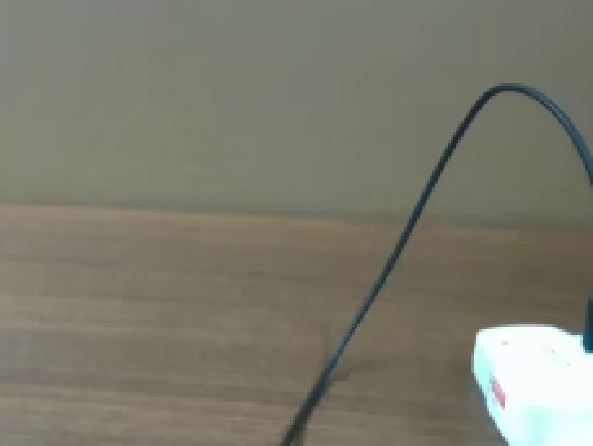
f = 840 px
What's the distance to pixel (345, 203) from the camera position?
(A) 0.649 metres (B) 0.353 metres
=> (A)
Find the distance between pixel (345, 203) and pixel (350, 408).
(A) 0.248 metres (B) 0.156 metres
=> (A)
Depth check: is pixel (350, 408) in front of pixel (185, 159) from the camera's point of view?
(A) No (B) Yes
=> (B)
